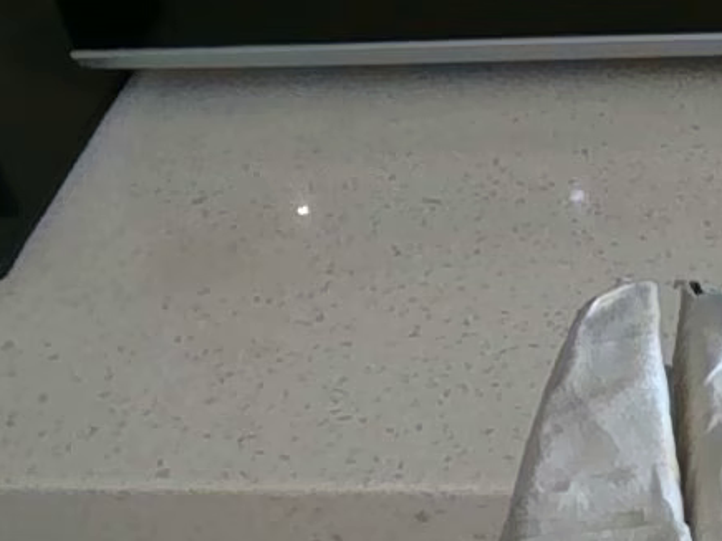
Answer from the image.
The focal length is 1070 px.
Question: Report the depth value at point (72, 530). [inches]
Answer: 15.1

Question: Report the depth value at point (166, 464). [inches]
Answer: 14.7

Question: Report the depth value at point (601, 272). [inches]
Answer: 16.2

